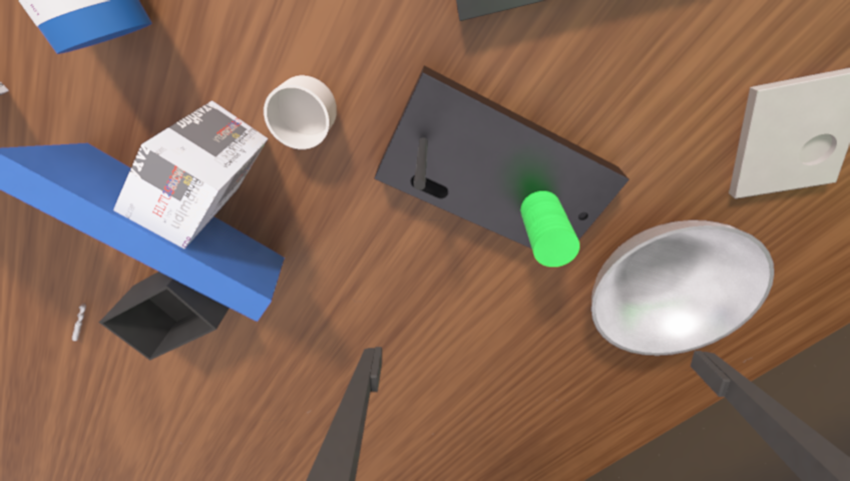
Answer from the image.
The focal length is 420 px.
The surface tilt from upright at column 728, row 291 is 36°.
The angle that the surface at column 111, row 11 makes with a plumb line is 32°.
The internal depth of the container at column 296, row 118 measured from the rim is 2.2 cm.
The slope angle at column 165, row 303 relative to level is 0°.
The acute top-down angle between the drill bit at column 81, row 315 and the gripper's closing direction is 58°.
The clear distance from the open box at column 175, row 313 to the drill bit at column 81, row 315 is 6.3 cm.
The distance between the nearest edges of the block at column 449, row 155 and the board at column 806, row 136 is 8.5 cm.
